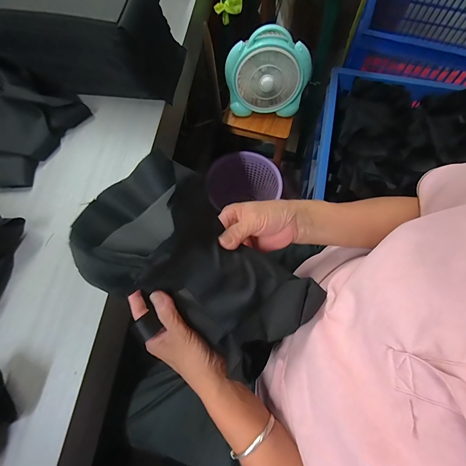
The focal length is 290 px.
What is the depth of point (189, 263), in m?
0.24
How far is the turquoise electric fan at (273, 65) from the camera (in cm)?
84.4
